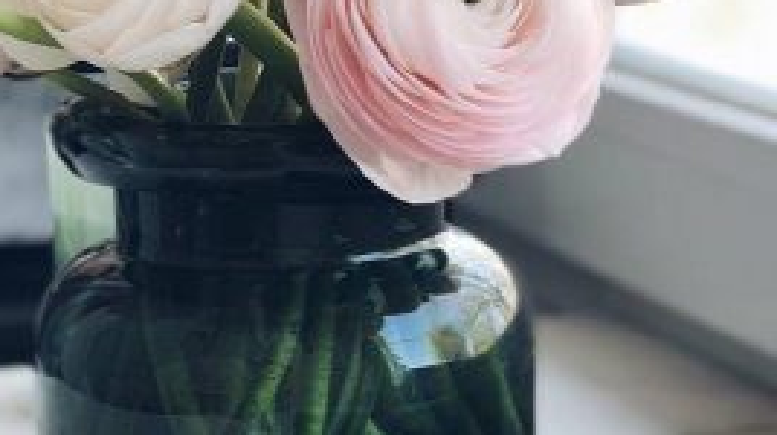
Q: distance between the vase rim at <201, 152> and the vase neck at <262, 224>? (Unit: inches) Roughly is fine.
Looks like 1 inch.

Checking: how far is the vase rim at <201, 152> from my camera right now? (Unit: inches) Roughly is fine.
It's about 33 inches away.

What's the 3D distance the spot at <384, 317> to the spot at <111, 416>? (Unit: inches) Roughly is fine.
~3 inches

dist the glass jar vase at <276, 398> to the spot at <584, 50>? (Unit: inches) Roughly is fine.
I get 5 inches.

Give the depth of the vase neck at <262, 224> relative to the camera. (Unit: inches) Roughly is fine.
The vase neck at <262, 224> sits about 34 inches away.

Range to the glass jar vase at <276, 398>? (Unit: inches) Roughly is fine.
34 inches.

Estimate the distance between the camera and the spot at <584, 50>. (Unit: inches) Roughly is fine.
It's 32 inches away.

